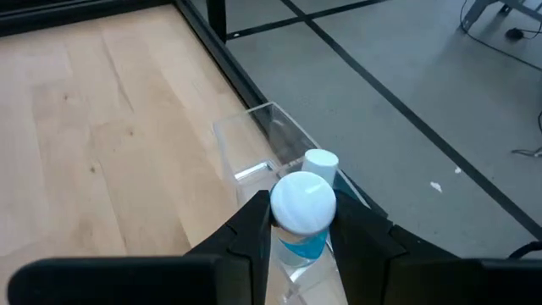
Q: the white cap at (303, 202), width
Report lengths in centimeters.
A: 2.2
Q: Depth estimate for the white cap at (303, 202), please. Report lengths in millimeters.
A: 91
